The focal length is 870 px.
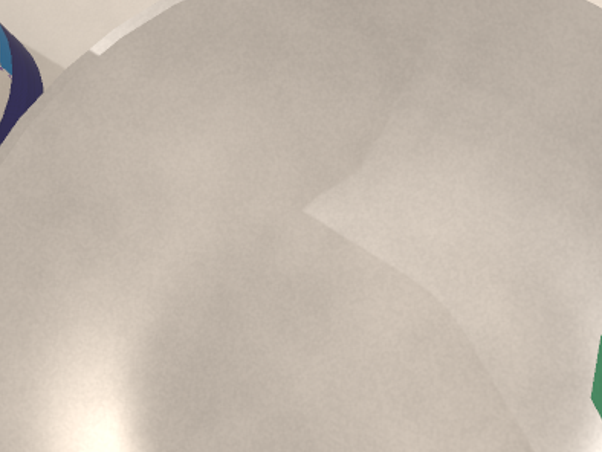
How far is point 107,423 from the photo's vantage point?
0.176 meters

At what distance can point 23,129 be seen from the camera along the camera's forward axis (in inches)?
6.83

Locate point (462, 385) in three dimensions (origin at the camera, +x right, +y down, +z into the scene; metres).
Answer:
(0.031, 0.030, 0.165)

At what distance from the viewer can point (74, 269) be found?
182 mm

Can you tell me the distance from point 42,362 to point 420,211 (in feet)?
0.273

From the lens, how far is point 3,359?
6.76 inches

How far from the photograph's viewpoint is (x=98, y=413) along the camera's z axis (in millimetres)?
176

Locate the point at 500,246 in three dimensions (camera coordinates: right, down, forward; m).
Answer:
(0.040, 0.004, 0.173)

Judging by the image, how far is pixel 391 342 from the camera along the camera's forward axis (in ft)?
0.563

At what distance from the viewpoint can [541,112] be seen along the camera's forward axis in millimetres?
168

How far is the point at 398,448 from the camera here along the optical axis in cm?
16.4
